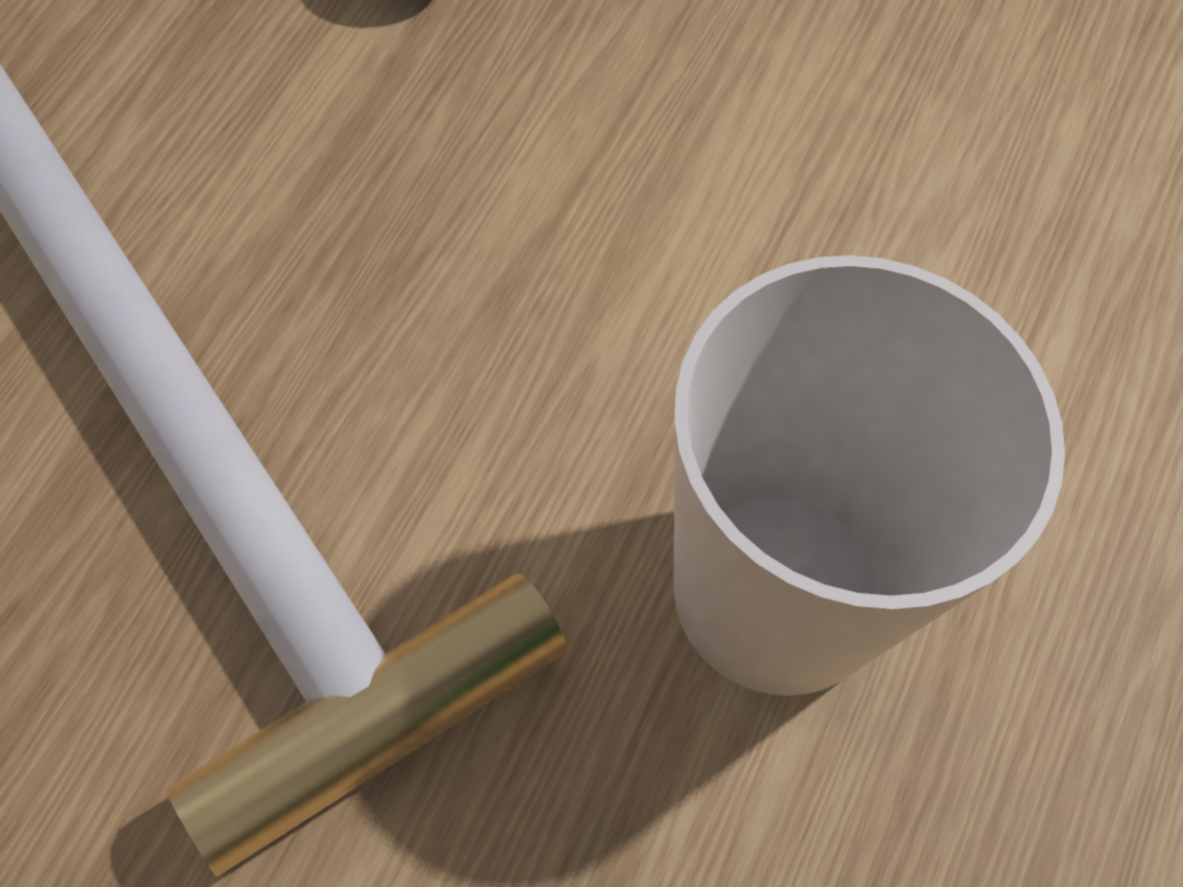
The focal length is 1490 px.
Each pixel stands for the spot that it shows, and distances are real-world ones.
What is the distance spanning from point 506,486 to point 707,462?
73 mm

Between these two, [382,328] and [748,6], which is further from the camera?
[748,6]

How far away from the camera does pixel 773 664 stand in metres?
0.395

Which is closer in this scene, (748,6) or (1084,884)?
(1084,884)

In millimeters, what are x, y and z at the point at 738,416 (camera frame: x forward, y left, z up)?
(404, -40, 7)

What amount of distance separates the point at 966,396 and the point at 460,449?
0.158 meters

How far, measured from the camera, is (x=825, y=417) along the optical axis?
1.364 ft

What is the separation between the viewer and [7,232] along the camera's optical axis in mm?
480

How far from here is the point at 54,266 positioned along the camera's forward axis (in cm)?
45.0

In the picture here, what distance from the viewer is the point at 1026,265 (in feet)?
1.649

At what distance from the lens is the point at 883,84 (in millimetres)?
533

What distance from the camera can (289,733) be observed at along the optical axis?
1.280 ft

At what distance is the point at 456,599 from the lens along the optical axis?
1.432 ft

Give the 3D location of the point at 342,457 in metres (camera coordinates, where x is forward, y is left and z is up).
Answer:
(0.454, 0.076, -0.004)

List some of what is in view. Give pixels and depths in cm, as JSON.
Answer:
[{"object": "cup", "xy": [850, 466], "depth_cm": 43.0}]

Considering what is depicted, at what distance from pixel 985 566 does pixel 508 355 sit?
0.183 metres

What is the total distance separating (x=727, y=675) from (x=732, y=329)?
0.116m

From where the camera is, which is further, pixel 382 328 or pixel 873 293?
pixel 382 328
